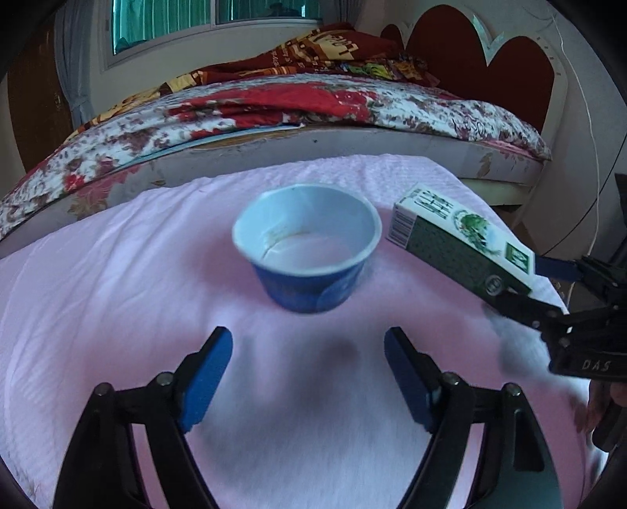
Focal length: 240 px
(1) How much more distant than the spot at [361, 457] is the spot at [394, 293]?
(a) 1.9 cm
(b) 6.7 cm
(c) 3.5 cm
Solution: (b)
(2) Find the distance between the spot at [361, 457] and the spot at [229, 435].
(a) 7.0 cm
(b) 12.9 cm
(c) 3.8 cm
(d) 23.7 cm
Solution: (a)
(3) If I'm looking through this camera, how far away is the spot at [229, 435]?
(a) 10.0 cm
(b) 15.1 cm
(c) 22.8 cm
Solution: (a)
